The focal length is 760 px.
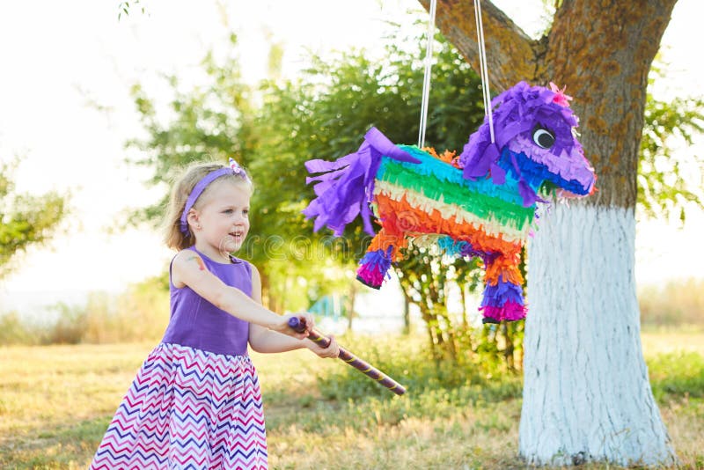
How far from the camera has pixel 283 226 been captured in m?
7.17

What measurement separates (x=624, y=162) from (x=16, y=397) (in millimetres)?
4956

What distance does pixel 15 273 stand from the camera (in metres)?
10.1

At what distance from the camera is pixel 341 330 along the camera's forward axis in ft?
29.0

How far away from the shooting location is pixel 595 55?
128 inches

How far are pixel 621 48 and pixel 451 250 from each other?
158cm

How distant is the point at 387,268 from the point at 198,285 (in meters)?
0.51

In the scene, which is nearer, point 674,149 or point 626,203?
point 626,203

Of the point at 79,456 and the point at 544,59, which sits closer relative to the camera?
the point at 544,59

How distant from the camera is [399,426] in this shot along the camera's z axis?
4527 millimetres

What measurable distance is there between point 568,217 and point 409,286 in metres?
3.07

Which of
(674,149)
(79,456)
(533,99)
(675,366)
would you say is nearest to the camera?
(533,99)

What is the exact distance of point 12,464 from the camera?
3965 mm

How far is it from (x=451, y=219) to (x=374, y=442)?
236 centimetres

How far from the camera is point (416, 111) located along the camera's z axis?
557 centimetres

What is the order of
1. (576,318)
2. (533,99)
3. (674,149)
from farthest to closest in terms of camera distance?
(674,149)
(576,318)
(533,99)

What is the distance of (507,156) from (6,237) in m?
9.01

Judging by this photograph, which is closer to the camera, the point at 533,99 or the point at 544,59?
the point at 533,99

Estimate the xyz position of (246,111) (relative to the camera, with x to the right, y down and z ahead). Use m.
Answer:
(-1.62, -1.91, 11.70)

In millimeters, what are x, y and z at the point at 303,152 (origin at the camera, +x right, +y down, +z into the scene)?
(-395, -666, 6125)

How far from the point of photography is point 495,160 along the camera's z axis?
1.97 m

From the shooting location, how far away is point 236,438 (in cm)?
207

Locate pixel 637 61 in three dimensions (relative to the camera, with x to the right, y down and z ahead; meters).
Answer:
(1.24, -0.75, 3.28)
